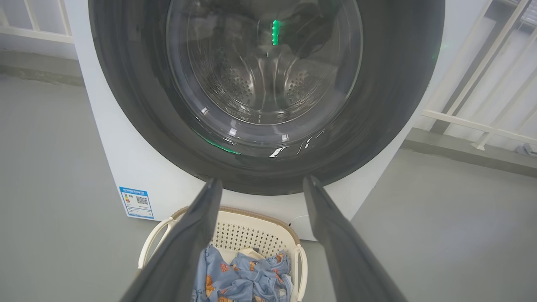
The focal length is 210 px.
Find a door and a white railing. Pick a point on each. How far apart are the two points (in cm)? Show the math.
Door: at (125, 84), depth ≈ 31.4 cm
White railing: at (461, 117), depth ≈ 123.5 cm
Gap in the image plane ≈ 140.9 cm
Depth gap = 123.5 - 31.4 = 92.1 cm
Distance = √(gap in the image plane² + depth gap²) = √(140.9² + 92.1²) = 168.3 cm
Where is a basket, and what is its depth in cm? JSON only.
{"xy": [251, 231], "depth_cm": 50.5}
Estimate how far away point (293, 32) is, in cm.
33.1
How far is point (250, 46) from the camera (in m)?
0.351
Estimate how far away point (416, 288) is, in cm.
54.0
